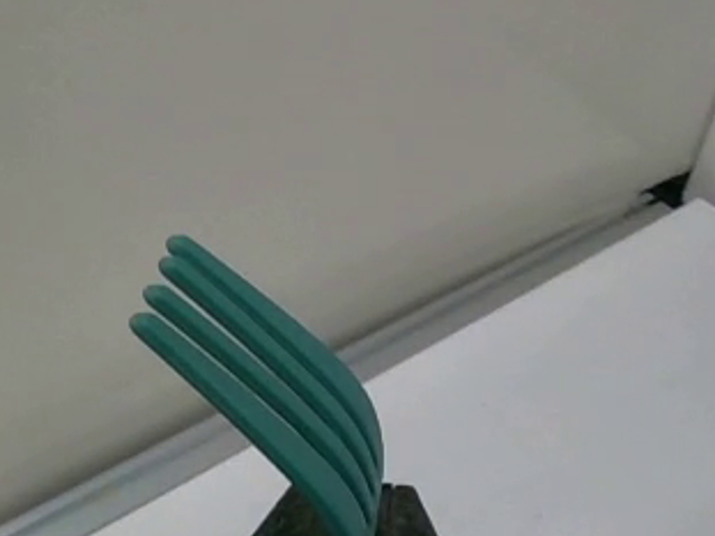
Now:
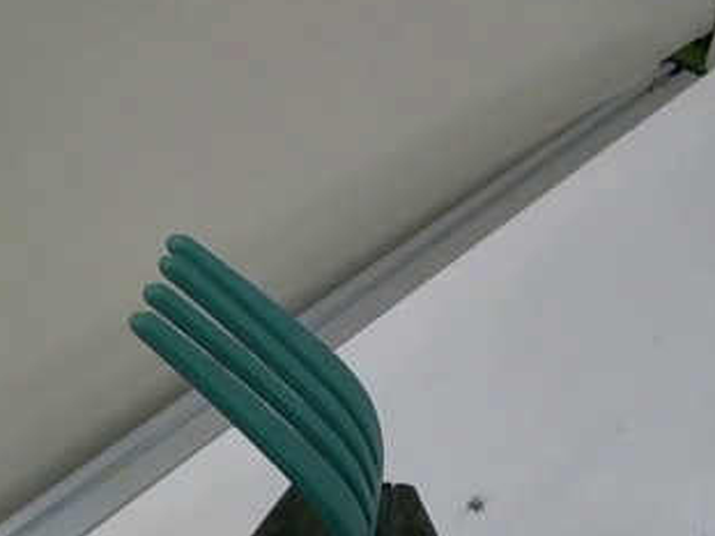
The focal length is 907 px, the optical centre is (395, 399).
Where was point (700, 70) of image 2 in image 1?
[675, 203]
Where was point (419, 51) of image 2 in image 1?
[410, 172]
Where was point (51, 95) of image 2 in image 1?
[87, 191]
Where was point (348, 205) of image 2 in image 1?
[334, 292]
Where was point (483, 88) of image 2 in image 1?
[468, 204]
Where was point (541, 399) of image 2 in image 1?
[476, 483]
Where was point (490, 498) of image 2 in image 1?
out of view
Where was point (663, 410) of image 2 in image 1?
[580, 508]
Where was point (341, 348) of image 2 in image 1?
hidden
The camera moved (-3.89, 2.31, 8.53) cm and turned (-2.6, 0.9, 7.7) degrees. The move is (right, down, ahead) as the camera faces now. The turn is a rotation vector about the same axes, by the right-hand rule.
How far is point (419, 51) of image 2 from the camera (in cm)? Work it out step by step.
Match in image 1: (410, 172)
Lens distortion: small
Corrected for the turn = (410, 172) rotated by (2.6, -0.9, -7.7) degrees = (362, 129)
Disparity in y = 129 - 51 = 78 px
Pixels from centre = 129 - 399 = -270 px
Depth = (focal length × move down - pixels from centre × move ahead) / disparity = (907 × 2.31 - (-270) × 8.53) / 78 = (2095.17 - (-2303.1)) / 78 = 4398.27 / 78 = 56.4 cm
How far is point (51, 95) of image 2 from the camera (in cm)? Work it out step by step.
Match in image 1: (87, 191)
Lens distortion: small
Corrected for the turn = (87, 191) rotated by (2.6, -0.9, -7.7) degrees = (39, 191)
Disparity in y = 191 - 95 = 96 px
Pixels from centre = 191 - 399 = -208 px
Depth = (focal length × move down - pixels from centre × move ahead) / disparity = (907 × 2.31 - (-208) × 8.53) / 96 = (2095.17 - (-1774.24)) / 96 = 3869.41 / 96 = 40.3 cm
